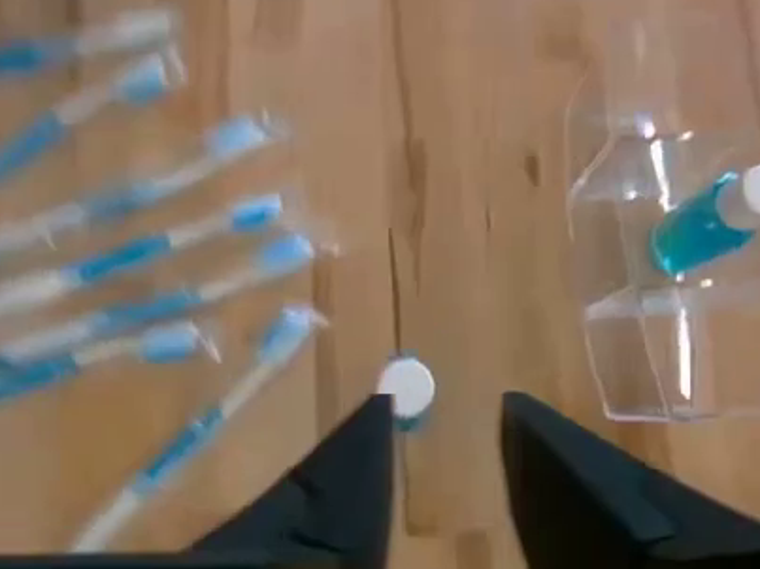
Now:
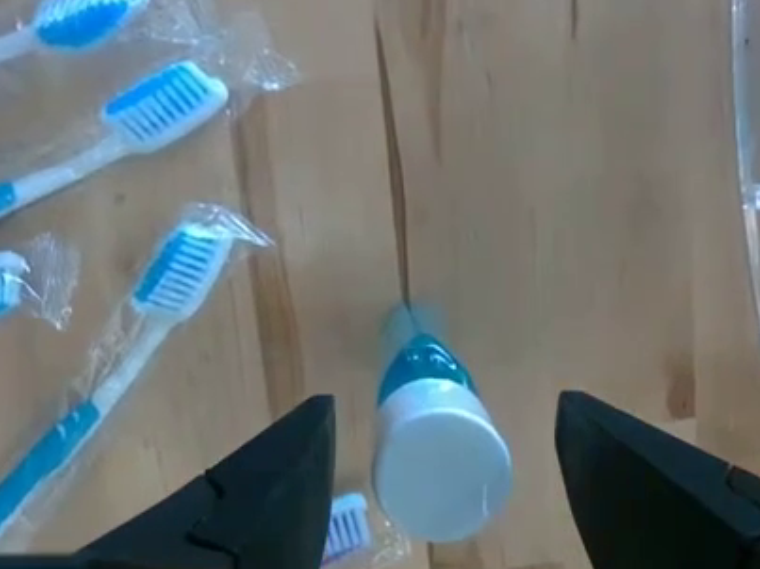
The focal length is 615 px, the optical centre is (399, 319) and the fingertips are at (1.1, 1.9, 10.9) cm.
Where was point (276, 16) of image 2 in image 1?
[341, 220]
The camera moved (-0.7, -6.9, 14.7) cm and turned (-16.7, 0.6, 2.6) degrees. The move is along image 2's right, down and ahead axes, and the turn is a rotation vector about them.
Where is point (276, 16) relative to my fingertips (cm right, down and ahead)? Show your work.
Same point in image 1: (341, 220)
Lens distortion: small
Corrected for the turn = (341, 220) rotated by (16.7, -0.6, -2.6) degrees = (319, 24)
Parallax in x = 319 - 276 = 43 px
Pixels from centre = 319 - 399 = -80 px
Depth = (focal length * move right - pixels from centre * move ahead) / parallax = (615 * (-0.7) - (-80) * 14.7) / 43 = (-430.5 - (-1176)) / 43 = 745.5 / 43 = 17.3 cm
Right of the camera = (x - centre x) * depth / focal length = (276 - 399) * 17.3 / 615 = -3.5 cm
Down from the camera = (y - centre y) * depth / focal length = (16 - 319) * 17.3 / 615 = -8.5 cm
Offset = (right, down, depth) - fingertips = (-3.5, -8.5, 17.3) - (1.1, 1.9, 10.9) = (-4.6, -10.4, 6.4) cm
Is that point where the fingertips would close? no
